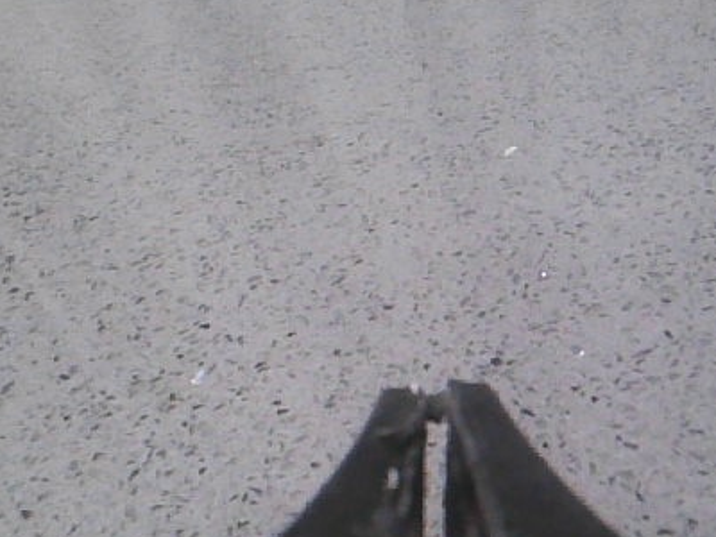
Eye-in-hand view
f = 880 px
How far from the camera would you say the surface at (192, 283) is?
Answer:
24.2 cm
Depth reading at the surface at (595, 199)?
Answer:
24.0 cm
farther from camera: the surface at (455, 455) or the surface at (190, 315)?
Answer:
the surface at (190, 315)
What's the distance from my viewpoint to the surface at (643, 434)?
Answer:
17.1 cm
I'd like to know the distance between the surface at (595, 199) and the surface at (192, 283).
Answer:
11.2 cm
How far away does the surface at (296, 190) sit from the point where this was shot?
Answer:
27.3 cm
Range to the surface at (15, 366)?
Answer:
22.6 cm
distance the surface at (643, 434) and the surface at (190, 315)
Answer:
11.6 cm
